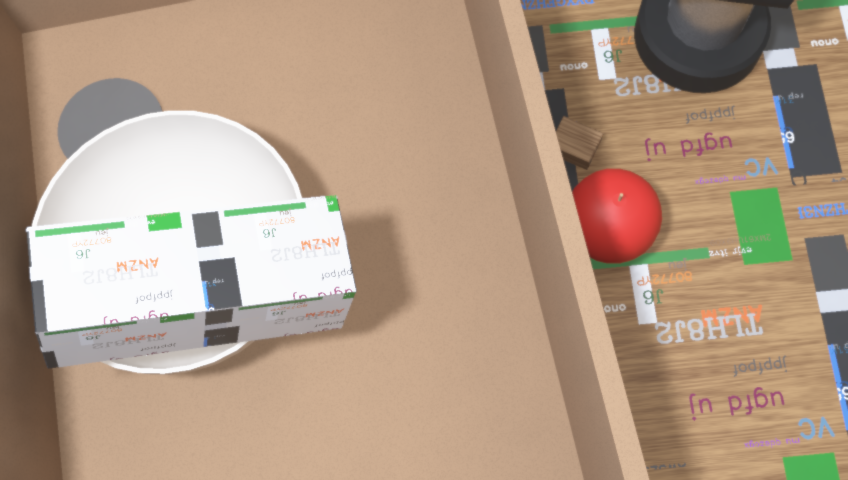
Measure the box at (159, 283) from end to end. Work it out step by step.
Actual size ≈ 19.3 cm
Edge pixels: (32, 298), (350, 263)
Apparent size = √((350 − 32)² + (298 − 263)²) = 320 px
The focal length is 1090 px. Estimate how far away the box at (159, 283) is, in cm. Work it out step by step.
Distance = focal length × actual size ÷ apparent size = 1090 × 19.3 ÷ 320 = 65.7 cm
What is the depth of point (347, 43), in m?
0.911
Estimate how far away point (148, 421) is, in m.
0.811
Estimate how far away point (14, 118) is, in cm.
85.7
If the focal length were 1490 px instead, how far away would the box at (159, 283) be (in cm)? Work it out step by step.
Distance = focal length × actual size ÷ apparent size = 1490 × 19.3 ÷ 320 = 89.9 cm
